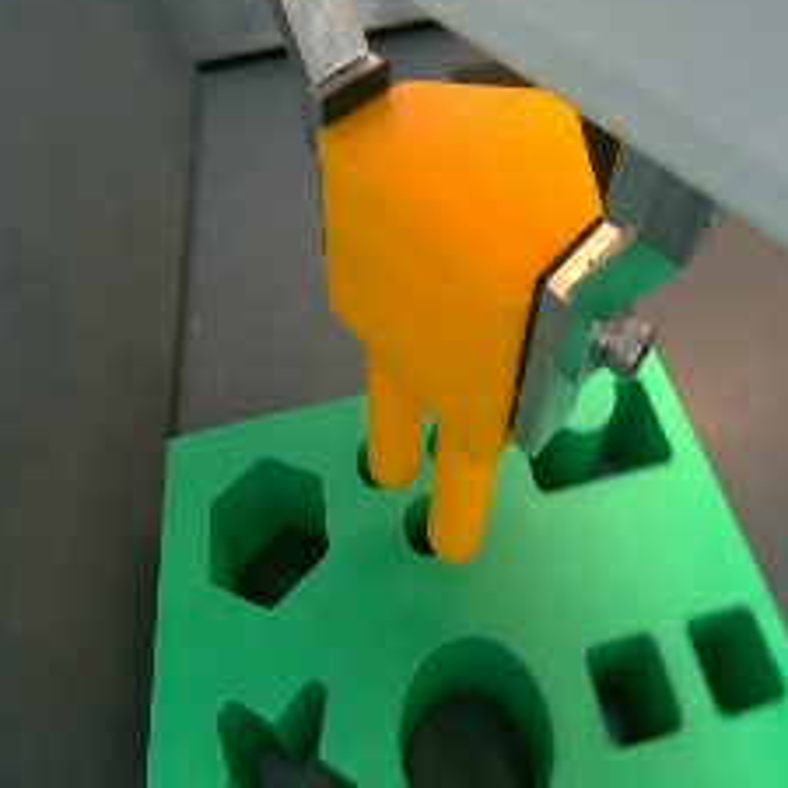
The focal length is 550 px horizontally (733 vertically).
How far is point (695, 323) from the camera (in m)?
0.336
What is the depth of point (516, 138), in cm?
14.1
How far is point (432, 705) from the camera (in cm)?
23.8
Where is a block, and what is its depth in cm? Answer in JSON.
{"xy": [614, 611], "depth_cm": 20.5}
